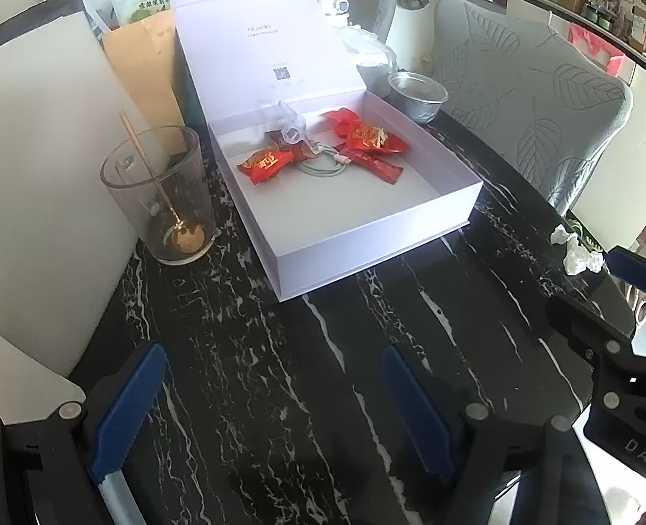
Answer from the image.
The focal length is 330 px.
Report the depth value at the spot at pixel (73, 421). Reply in plain English. About 2.2 inches from the camera.
Report the depth value at the spot at pixel (139, 333). Reply in plain English. About 9.7 inches from the camera.
Report the depth value at the spot at pixel (449, 111). Reply in plain English. About 22.9 inches from the camera.
